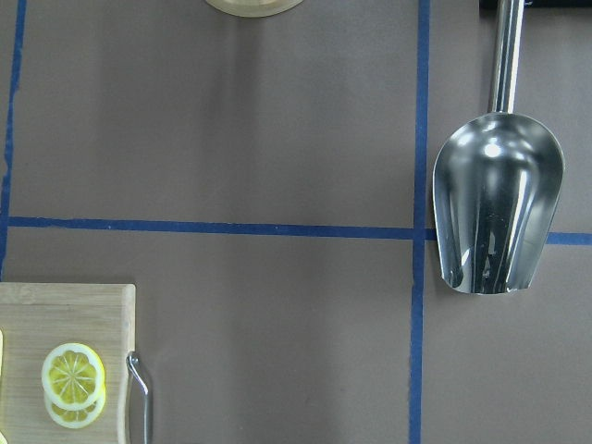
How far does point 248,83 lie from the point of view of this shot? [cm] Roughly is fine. about 40 centimetres
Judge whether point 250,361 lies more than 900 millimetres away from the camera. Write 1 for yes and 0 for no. 0
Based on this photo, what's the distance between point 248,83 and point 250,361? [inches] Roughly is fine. about 10 inches
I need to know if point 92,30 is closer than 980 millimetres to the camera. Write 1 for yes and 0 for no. 1
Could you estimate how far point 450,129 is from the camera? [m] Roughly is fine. about 0.38 metres
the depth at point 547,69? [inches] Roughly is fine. about 15 inches
